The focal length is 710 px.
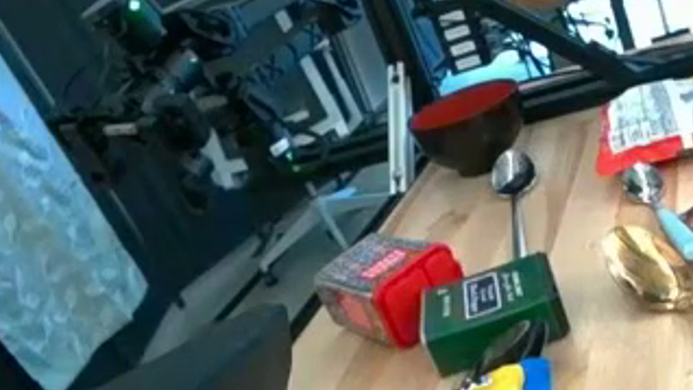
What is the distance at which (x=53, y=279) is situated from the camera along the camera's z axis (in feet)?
8.437

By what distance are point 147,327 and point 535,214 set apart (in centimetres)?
257.9

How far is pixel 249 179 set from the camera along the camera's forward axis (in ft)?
3.157

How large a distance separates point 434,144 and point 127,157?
360 mm

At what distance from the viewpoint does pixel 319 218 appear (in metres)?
3.188

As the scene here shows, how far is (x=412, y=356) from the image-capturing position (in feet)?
1.458

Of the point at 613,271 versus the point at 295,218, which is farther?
the point at 295,218

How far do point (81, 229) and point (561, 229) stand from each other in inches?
99.96

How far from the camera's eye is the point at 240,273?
3252mm

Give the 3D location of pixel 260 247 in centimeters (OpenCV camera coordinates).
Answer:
(-38.7, 24.9, 345.4)

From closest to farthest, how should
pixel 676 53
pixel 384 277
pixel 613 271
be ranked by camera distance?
pixel 613 271 < pixel 384 277 < pixel 676 53

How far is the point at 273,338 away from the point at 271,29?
0.865m

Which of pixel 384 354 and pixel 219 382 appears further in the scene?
pixel 384 354

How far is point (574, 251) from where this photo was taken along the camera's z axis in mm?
470

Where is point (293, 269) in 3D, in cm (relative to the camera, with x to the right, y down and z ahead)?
(-21.0, 31.2, 305.1)

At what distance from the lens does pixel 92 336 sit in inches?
103.18

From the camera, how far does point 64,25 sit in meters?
3.099

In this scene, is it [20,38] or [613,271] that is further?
[20,38]

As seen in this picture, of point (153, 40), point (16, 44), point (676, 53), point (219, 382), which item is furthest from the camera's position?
point (16, 44)

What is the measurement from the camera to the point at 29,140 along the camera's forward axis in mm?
2769

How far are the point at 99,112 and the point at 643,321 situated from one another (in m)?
0.649

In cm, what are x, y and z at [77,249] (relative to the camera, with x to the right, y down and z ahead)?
(-94.5, 20.0, 273.9)

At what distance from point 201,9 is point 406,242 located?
497mm
